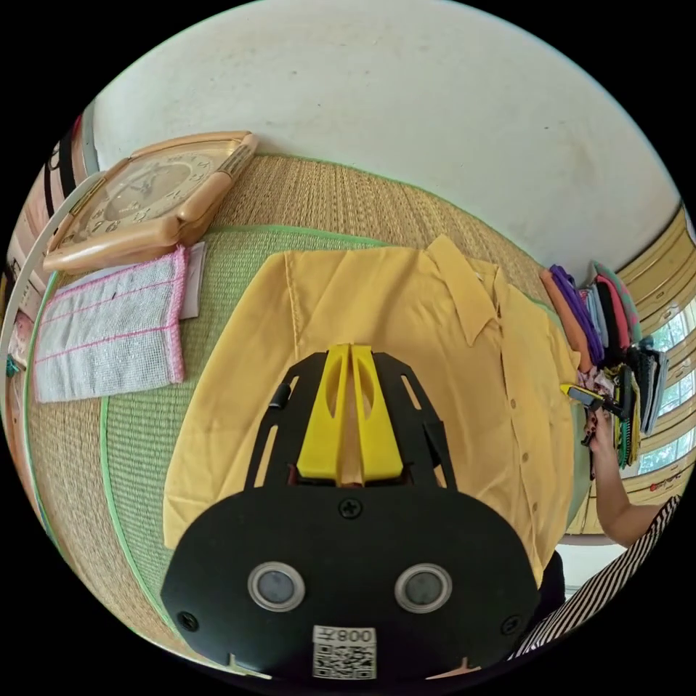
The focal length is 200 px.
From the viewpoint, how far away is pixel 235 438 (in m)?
0.140

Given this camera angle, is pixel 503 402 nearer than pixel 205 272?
No

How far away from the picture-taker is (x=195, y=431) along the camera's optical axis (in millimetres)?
132

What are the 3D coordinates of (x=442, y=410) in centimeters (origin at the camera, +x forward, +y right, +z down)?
(22.1, 11.1, 7.3)

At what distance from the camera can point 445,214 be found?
0.430 metres

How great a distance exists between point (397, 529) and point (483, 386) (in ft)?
0.936

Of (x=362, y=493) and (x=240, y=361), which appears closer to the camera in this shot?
(x=362, y=493)

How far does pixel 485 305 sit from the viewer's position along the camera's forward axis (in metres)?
0.276

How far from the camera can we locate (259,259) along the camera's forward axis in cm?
22.8

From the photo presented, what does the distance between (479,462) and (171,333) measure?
38.6 cm

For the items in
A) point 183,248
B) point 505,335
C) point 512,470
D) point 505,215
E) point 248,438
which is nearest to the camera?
point 248,438

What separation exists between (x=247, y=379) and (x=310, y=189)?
352 millimetres

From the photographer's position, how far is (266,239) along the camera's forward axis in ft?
0.791

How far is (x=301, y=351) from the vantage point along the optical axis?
0.200 m

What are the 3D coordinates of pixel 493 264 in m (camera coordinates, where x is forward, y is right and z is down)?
(0.392, 0.345, -0.200)

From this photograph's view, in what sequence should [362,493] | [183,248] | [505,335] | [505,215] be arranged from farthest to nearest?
1. [505,215]
2. [505,335]
3. [183,248]
4. [362,493]

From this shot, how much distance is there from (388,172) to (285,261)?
0.432 metres

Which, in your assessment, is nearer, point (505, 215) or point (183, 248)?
point (183, 248)

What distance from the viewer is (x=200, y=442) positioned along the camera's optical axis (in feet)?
0.425

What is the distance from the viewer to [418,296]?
272 mm

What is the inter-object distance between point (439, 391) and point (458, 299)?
0.153 metres

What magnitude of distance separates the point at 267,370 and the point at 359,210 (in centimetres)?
31.8

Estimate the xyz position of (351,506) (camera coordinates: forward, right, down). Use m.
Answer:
(0.048, 0.001, 0.045)
